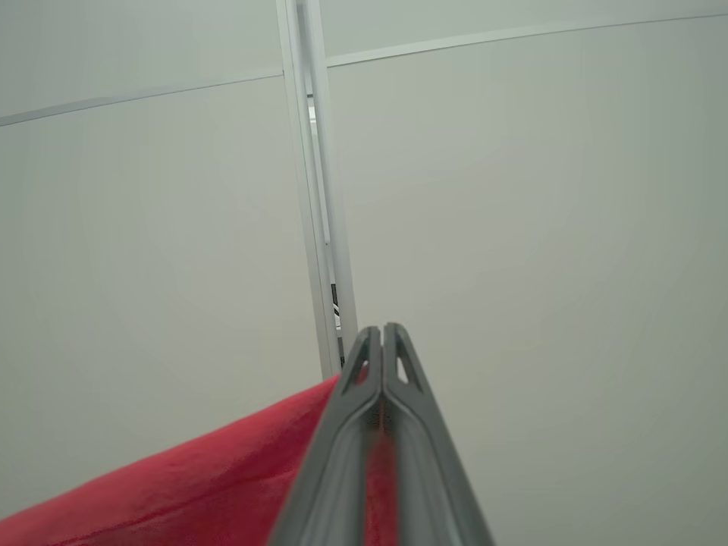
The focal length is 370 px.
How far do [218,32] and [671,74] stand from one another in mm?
765

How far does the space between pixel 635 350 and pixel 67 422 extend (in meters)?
1.050

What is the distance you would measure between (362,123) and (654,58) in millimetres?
491

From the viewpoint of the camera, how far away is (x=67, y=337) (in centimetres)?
71.5

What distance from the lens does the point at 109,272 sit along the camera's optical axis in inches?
28.03

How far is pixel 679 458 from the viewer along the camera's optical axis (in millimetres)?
577

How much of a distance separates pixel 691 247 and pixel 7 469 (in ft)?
4.375

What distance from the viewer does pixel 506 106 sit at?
25.02 inches

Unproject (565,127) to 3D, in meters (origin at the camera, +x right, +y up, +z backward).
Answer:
(0.334, 0.241, -0.622)

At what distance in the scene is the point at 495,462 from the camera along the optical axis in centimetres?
61.9

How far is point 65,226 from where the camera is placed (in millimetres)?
722

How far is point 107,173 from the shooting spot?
71.4 centimetres

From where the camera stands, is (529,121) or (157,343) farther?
(157,343)

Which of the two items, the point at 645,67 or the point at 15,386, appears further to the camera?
the point at 15,386

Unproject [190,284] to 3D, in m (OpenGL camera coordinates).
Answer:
(-0.318, -0.022, -0.699)

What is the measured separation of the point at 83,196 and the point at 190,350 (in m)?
0.349

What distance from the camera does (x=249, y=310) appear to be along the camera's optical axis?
689 mm

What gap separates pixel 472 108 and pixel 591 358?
0.471 m

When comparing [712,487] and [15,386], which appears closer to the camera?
[712,487]

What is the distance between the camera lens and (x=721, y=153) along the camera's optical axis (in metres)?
0.588

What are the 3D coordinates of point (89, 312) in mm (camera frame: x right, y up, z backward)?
(-519, -74, -713)
